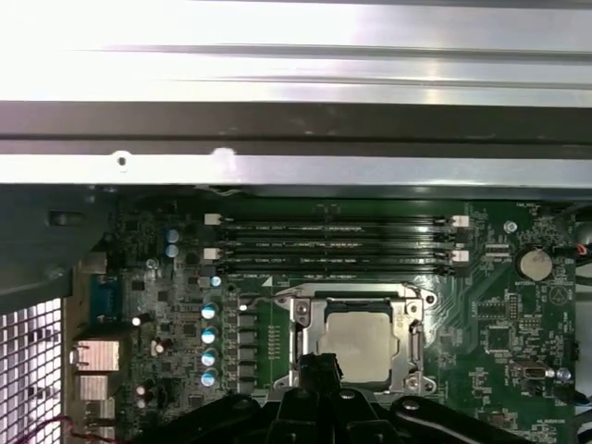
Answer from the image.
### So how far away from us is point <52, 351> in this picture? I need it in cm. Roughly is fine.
About 19 cm

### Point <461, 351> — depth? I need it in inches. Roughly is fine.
About 9 in

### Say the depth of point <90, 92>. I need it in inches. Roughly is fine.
About 10 in

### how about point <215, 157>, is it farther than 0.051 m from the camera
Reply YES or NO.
YES

